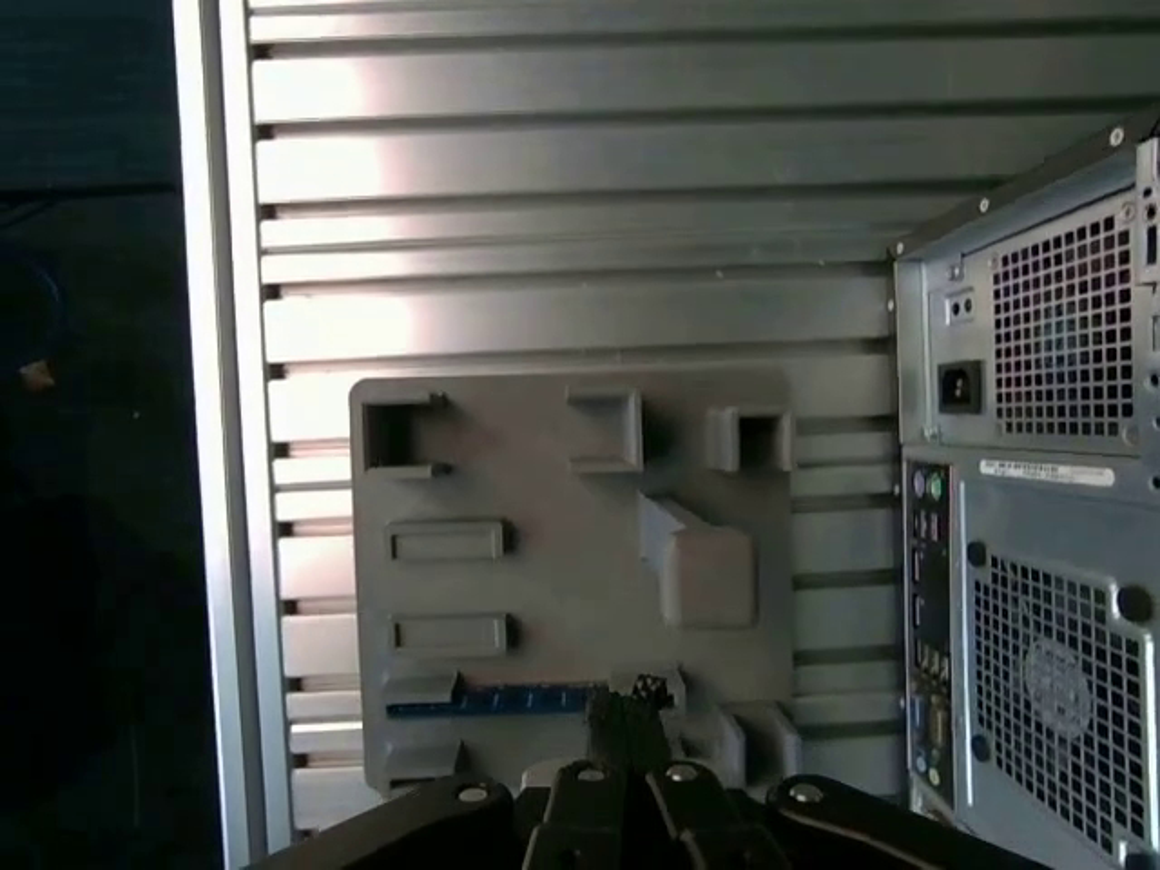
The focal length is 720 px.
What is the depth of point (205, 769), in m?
1.151
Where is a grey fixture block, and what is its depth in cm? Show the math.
Position in the image: (747, 435)
Endpoints: (705, 440), (792, 440)
Apparent span = 792 − 705 = 87 px
Actual span ≈ 4.2 cm
Distance from the camera = focal length × actual span ÷ apparent span = 720 × 4.2 ÷ 87 = 34.8 cm
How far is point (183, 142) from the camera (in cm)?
35.2
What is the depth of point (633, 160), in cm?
35.6
